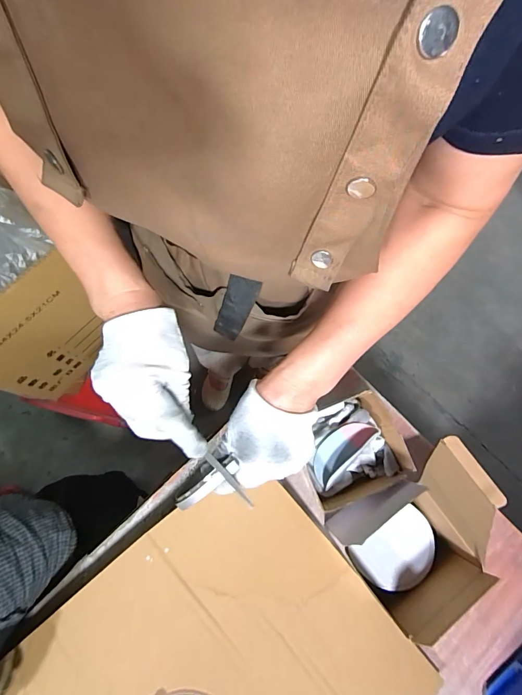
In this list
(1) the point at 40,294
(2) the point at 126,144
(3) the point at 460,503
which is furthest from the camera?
(3) the point at 460,503

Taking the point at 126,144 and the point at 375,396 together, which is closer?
the point at 126,144

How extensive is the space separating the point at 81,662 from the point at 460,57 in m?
0.75

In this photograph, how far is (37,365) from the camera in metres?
0.60

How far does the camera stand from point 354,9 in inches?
5.16

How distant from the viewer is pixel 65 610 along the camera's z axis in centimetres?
52.3

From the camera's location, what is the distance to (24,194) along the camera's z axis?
12.06 inches

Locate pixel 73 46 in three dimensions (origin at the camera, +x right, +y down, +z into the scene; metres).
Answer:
(-0.080, -0.128, 0.158)

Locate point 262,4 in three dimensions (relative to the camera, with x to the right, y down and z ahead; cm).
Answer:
(0.1, -12.3, 13.3)

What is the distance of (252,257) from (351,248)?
0.219ft

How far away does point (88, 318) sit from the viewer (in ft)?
2.04

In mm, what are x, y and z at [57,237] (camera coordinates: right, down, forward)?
(-171, -92, 312)

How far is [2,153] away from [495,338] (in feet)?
5.25

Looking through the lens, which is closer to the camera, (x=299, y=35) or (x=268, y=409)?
(x=299, y=35)

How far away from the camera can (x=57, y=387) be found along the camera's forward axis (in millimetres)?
714

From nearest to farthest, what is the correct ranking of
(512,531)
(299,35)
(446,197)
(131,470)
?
(299,35) < (446,197) < (512,531) < (131,470)

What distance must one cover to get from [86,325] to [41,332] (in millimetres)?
92

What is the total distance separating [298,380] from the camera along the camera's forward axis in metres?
0.32

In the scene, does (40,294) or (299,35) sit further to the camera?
(40,294)

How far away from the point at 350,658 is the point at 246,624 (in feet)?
0.53

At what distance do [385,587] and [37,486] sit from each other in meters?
1.26

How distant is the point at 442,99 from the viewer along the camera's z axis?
14.5cm

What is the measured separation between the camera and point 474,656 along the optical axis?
57.4cm
